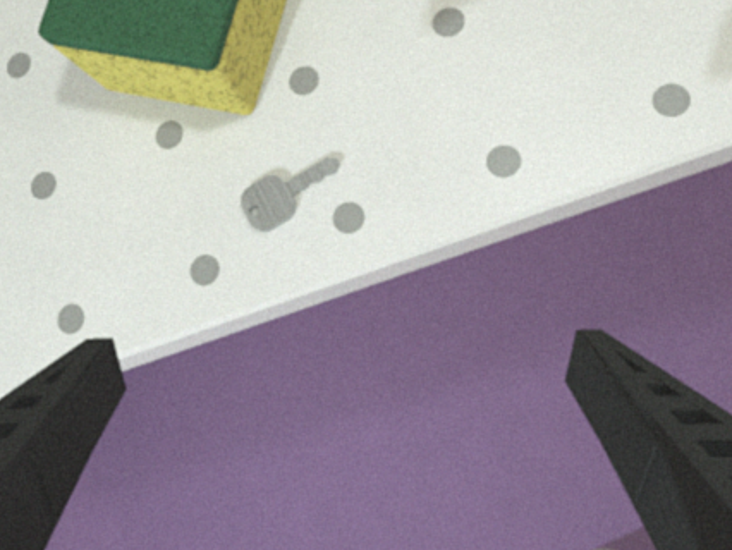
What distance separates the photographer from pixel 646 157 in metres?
0.183

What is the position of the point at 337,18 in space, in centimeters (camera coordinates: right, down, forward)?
(-1.1, -10.1, 21.0)

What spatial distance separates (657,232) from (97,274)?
890mm

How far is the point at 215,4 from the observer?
174mm

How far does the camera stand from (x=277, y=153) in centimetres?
20.5

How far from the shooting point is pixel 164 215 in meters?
0.208

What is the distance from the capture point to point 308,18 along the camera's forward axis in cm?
21.2

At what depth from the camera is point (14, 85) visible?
230 millimetres

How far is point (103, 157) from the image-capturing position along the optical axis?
217mm

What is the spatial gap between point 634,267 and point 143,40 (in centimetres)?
86.9

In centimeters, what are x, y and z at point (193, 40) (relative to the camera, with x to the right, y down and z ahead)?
(-5.6, -7.6, 17.3)

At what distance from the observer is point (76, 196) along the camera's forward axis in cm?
21.6
